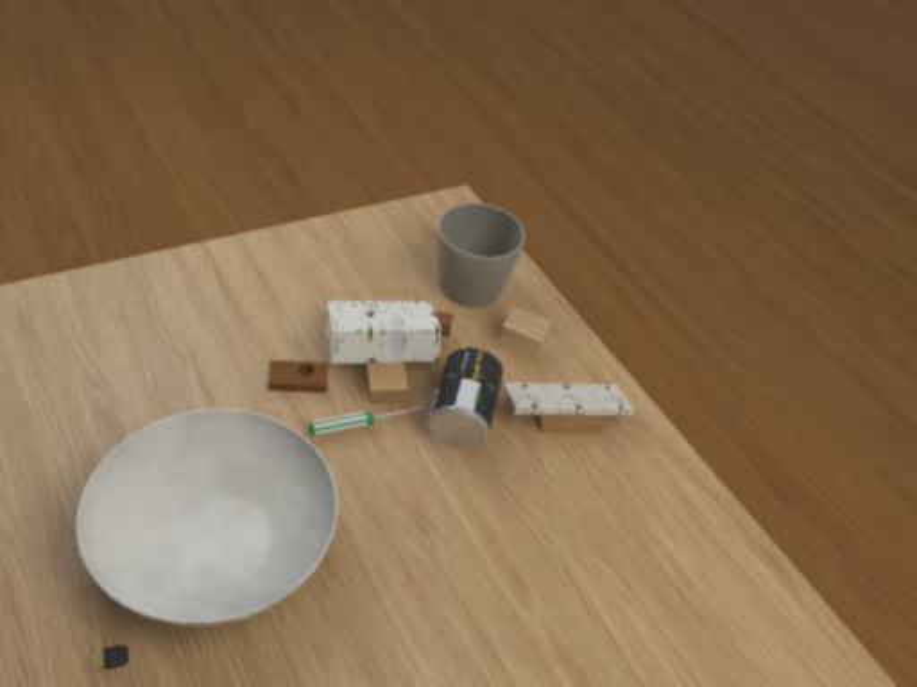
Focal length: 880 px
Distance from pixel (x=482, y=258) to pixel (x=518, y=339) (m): 0.117
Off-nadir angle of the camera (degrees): 45
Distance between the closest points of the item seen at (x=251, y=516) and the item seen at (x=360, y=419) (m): 0.061
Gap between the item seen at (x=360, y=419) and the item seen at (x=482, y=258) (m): 0.200
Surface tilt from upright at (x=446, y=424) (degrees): 0
